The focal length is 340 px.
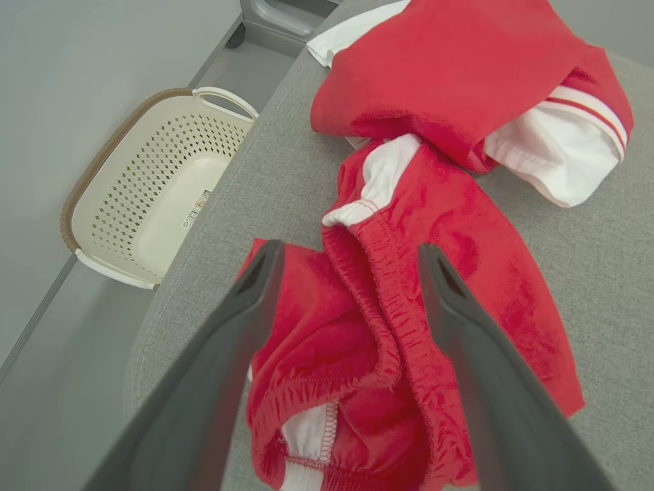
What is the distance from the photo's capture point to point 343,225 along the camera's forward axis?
6.38 inches

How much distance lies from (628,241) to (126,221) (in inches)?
24.63

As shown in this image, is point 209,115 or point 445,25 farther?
point 209,115

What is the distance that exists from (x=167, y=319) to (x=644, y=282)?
33.7 centimetres

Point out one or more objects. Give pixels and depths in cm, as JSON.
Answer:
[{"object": "cream basket", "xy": [143, 184], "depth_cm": 54.5}, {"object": "gathered waistband", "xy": [381, 301], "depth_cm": 15.3}]

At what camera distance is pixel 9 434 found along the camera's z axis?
0.50 m

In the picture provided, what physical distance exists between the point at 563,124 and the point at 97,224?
57.6 cm

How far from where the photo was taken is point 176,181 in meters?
0.59

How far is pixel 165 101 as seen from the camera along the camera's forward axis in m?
0.52

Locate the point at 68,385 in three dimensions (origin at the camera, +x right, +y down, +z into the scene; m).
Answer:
(-0.399, 0.217, 0.518)

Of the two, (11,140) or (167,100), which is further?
(167,100)

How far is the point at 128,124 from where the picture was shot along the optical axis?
48.9 cm

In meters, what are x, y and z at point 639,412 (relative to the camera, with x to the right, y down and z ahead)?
(0.201, 0.108, 0.200)

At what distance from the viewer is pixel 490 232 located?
19.2cm

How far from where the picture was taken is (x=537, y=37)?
0.21m

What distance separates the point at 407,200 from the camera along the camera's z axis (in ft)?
0.53

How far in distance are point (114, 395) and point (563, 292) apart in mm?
603
